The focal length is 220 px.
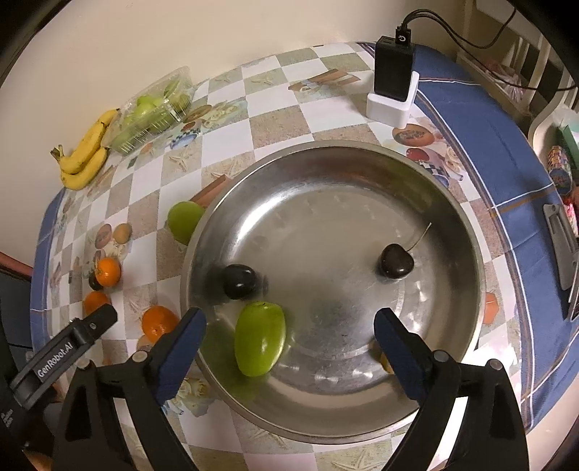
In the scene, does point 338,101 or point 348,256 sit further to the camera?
point 338,101

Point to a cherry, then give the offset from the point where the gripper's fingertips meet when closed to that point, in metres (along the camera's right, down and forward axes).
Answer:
(394, 265), offset (0.076, -0.025, 0.018)

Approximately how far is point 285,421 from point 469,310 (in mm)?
155

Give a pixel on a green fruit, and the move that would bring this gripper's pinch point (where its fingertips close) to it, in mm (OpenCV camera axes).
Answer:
[259, 339], offset (-21, 25, 12)

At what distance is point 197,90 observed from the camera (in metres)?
0.32

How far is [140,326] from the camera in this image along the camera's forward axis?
0.20 metres

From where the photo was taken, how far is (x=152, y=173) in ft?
0.86

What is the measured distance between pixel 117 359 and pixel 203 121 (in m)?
0.35

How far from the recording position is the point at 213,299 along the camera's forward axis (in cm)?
17.7

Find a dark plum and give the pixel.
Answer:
(239, 281)

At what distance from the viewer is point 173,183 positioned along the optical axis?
244mm

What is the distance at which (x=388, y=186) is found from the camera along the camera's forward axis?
0.17 meters

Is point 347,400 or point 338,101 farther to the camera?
point 338,101

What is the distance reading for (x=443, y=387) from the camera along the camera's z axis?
4.7 cm

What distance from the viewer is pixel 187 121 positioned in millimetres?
284

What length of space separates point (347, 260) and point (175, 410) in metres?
0.23

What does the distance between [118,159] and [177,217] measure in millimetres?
306

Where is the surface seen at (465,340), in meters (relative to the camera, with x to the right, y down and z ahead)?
(0.125, 0.065, 0.110)

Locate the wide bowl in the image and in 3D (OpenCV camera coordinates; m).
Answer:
(460,232), at (0.134, -0.013, 0.135)

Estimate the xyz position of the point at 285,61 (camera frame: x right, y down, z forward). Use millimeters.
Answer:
(-5, -323, 281)

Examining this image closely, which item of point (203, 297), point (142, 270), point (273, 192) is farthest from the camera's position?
point (142, 270)

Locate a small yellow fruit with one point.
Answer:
(385, 361)
